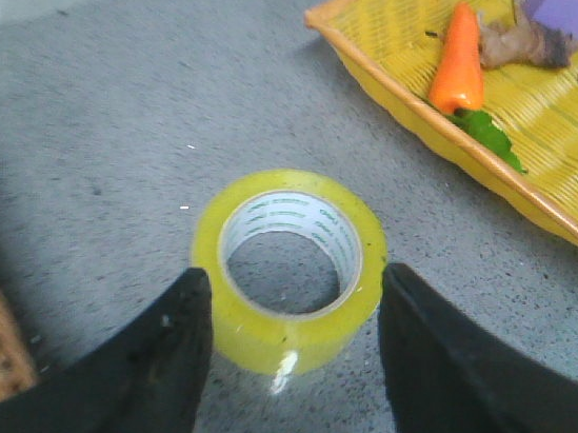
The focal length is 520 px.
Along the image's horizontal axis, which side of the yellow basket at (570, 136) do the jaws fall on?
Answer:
left
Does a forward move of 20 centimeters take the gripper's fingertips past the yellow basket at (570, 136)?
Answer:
no
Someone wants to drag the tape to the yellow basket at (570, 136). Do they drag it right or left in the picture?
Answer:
right
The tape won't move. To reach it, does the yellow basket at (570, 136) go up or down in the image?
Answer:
down
